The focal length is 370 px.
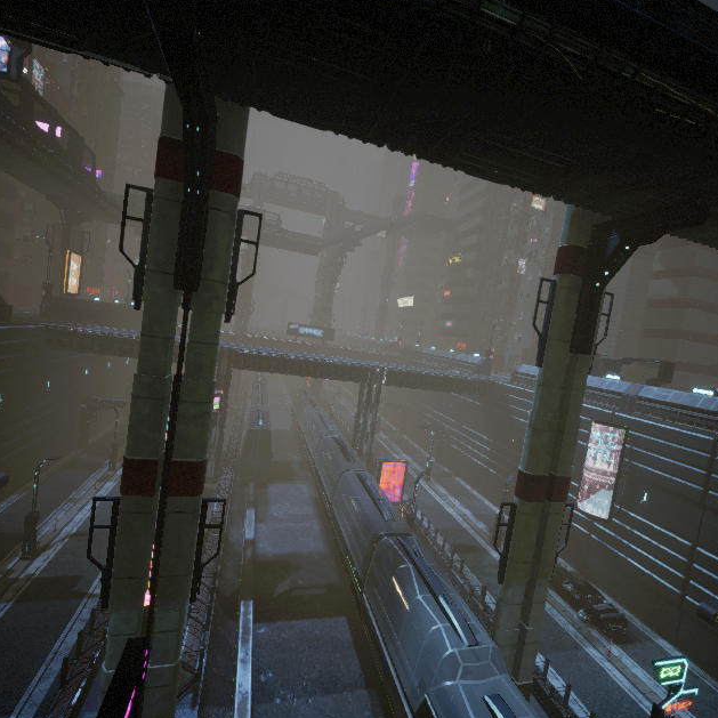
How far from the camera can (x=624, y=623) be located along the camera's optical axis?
2083cm

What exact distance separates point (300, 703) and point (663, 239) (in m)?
48.6

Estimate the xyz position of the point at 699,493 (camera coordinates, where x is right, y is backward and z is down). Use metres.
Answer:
(18.71, -20.01, 7.42)

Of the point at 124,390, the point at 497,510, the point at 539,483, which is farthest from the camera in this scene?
the point at 124,390

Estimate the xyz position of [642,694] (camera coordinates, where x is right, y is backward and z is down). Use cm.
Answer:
(1327, -1711, 1573)

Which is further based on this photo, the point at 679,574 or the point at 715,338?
the point at 715,338

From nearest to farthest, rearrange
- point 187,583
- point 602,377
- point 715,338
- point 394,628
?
point 187,583 < point 394,628 < point 602,377 < point 715,338

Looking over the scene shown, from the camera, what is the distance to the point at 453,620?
13.0 meters

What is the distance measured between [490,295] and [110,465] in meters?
53.4

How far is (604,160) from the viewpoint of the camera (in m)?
9.60

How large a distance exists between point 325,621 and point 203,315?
18443mm

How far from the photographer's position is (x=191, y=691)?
14.3 metres

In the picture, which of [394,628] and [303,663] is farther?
[303,663]

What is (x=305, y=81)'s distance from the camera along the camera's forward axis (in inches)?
326

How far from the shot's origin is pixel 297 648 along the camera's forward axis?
18121mm

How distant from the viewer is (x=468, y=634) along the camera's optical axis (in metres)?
12.5

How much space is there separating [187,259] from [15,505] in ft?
88.0

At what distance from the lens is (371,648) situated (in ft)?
61.3

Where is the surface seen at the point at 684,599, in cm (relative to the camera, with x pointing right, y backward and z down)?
(1800, -2017, 1333)

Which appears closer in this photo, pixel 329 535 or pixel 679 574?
pixel 679 574

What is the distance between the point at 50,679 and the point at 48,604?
4.43 metres

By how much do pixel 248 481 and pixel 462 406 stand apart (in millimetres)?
25158

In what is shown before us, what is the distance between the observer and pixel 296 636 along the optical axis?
61.8ft
